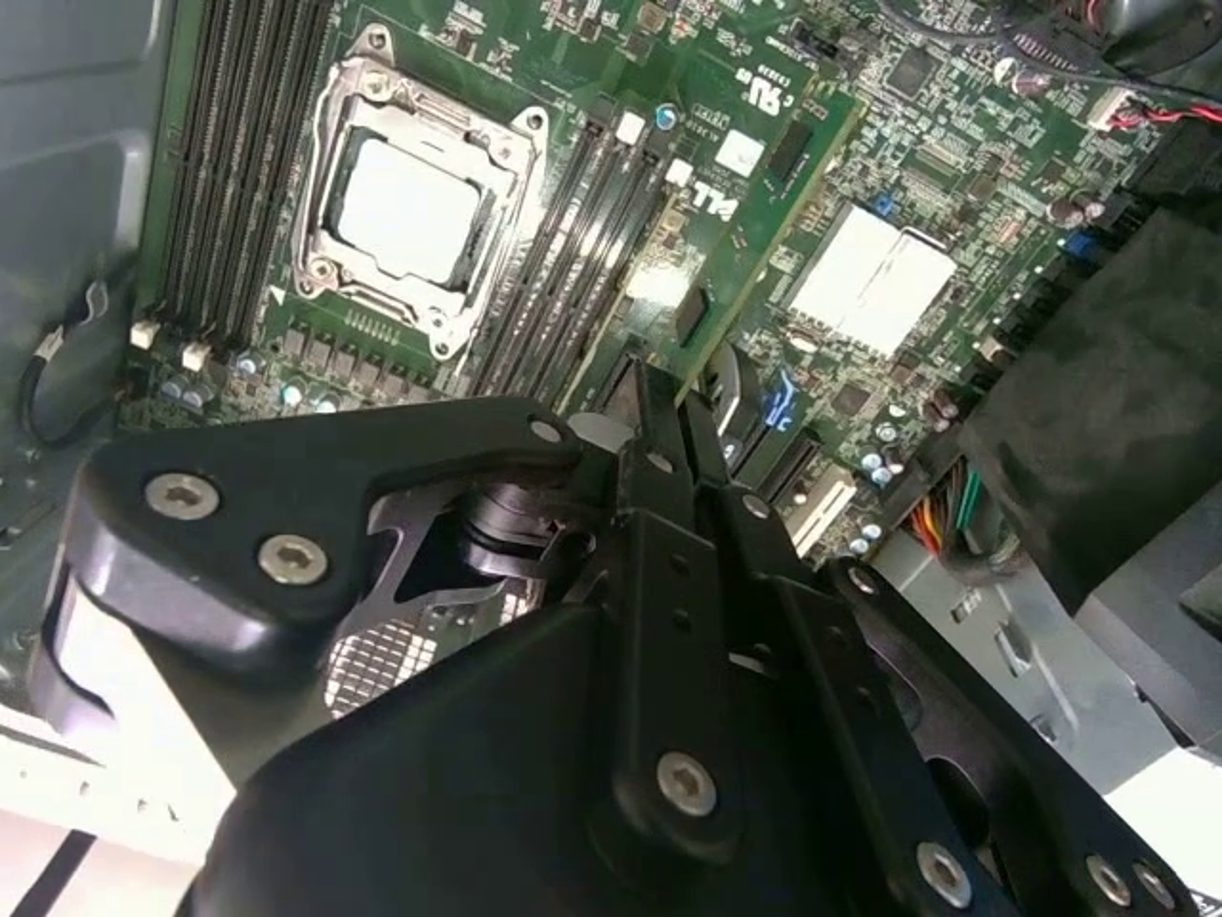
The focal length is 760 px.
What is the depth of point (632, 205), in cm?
26.5
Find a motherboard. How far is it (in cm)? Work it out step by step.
Location: (325, 176)
Opposite edges: (157, 152), (1013, 309)
Size in pixels = sqrt((1013 - 157)^2 + (309 - 152)^2) = 870 px
Real size ≈ 31.6 cm
Distance = focal length * real size / size in pixels = 760 * 31.6 / 870 = 27.6 cm
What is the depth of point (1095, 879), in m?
0.079
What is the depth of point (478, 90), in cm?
25.0
